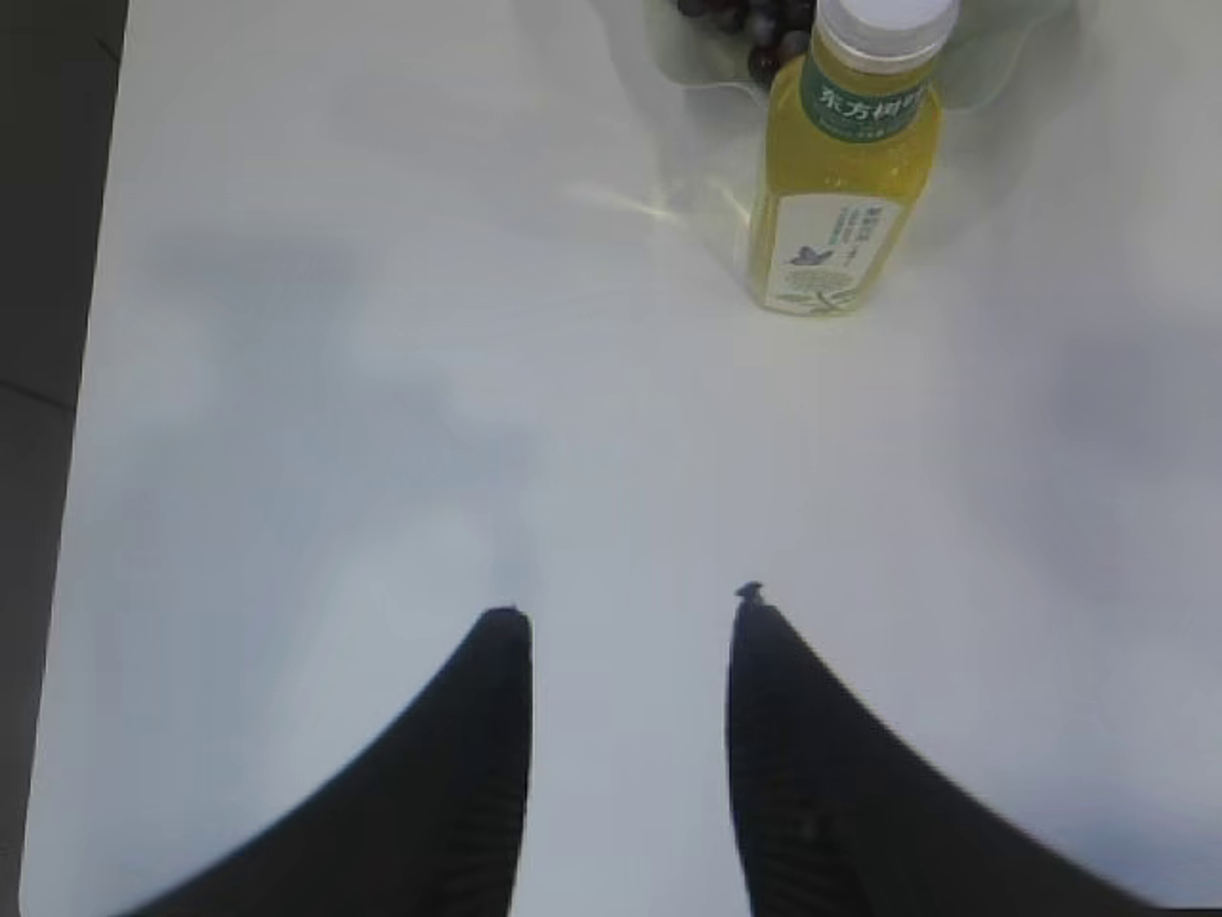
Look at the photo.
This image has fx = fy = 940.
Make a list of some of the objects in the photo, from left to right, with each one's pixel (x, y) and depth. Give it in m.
dark grape: [762, 62]; 0.464 m
dark grape: [793, 44]; 0.451 m
yellow juice bottle: [854, 123]; 0.311 m
clear glass bowl: [986, 46]; 0.450 m

